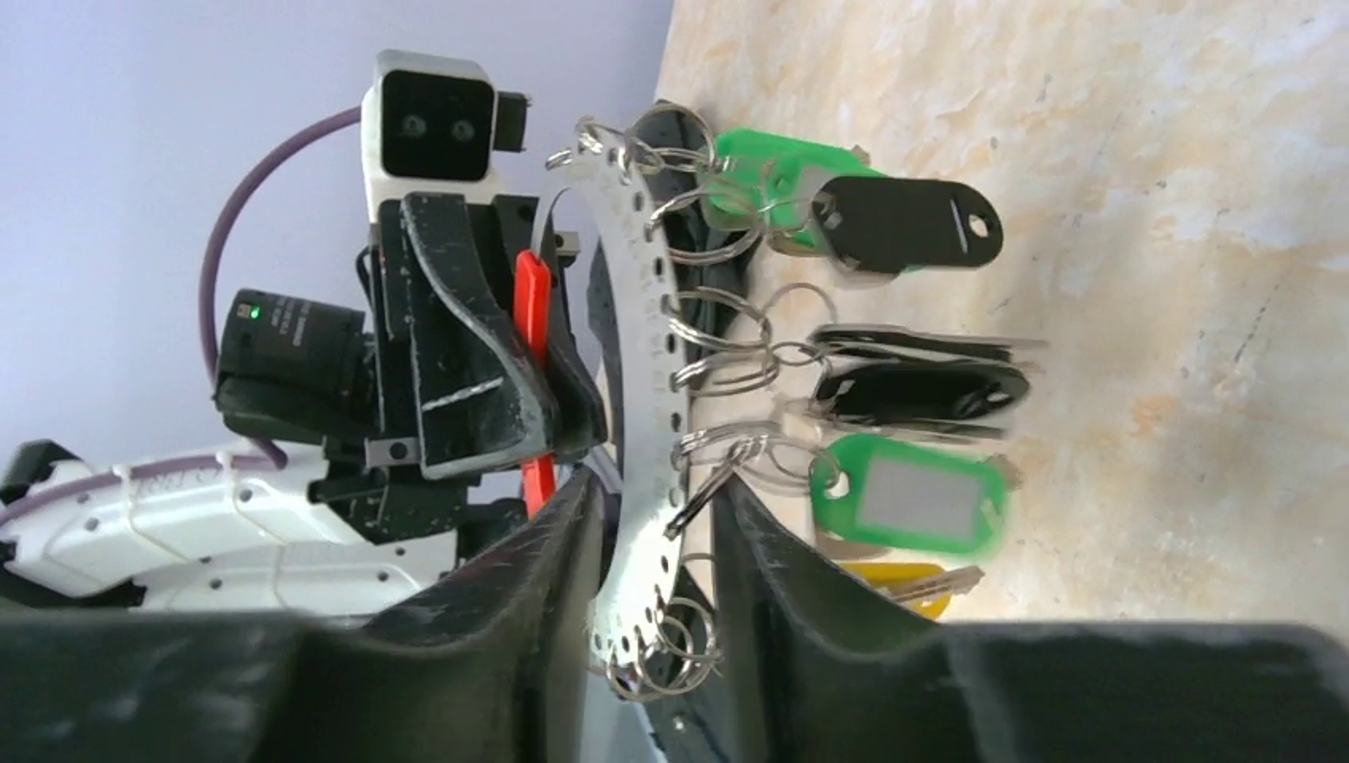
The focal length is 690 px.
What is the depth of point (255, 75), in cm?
62.2
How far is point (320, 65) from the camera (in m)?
0.638
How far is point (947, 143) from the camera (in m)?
0.302
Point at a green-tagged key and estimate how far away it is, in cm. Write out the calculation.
Pixel: (920, 496)
Opposite edges: (900, 547), (916, 445)
Size in pixels = sqrt((916 - 900)^2 + (547 - 445)^2) = 103 px
Real size: about 2.2 cm
Distance = focal length * real size / size in pixels = 690 * 2.2 / 103 = 14.7 cm
